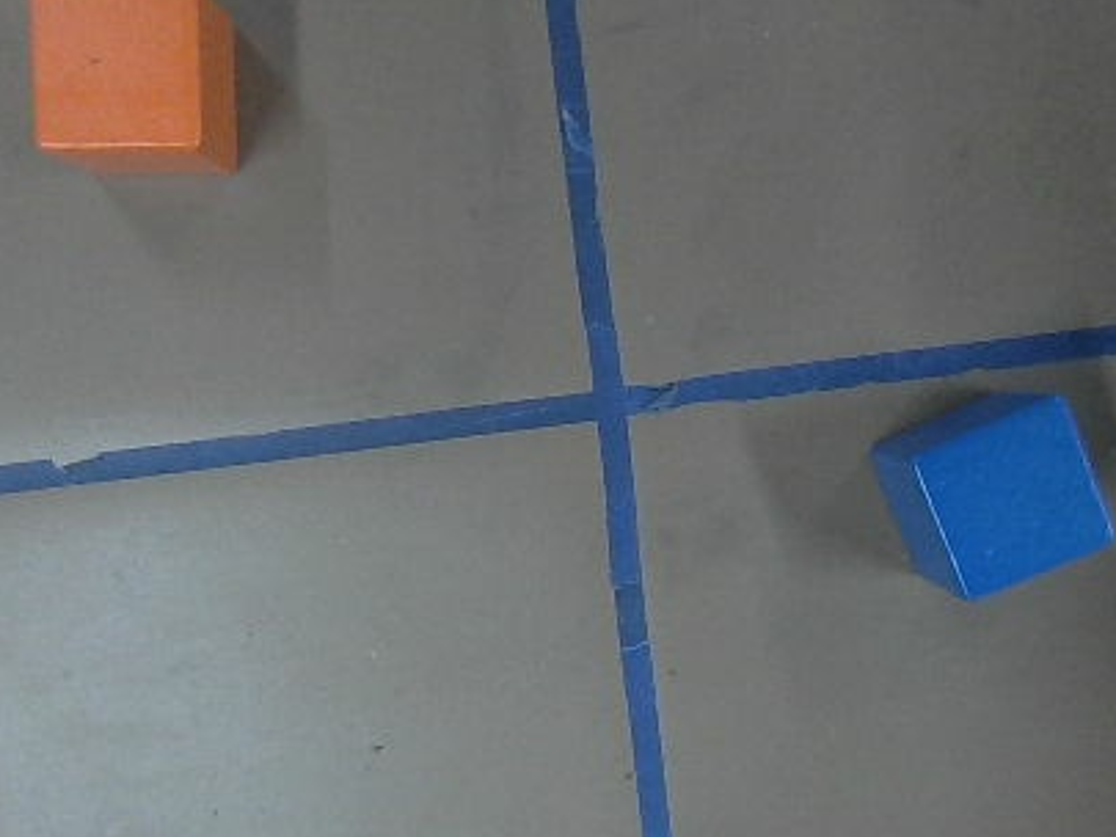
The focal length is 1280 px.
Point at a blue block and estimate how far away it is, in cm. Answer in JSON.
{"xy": [990, 488], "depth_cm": 38.4}
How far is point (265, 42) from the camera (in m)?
0.417
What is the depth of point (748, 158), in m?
0.420
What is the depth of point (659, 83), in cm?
41.8
